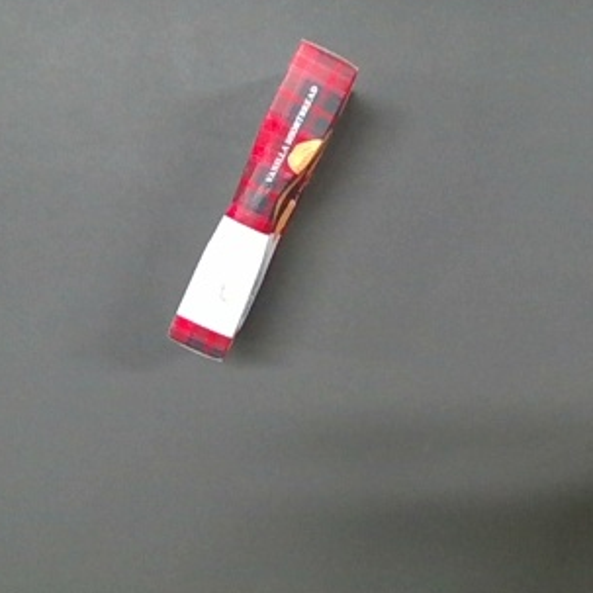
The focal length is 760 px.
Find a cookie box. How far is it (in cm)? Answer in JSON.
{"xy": [267, 198], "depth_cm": 48.6}
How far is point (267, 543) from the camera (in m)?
0.635
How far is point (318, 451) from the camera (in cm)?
62.1
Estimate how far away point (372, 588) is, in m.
0.642
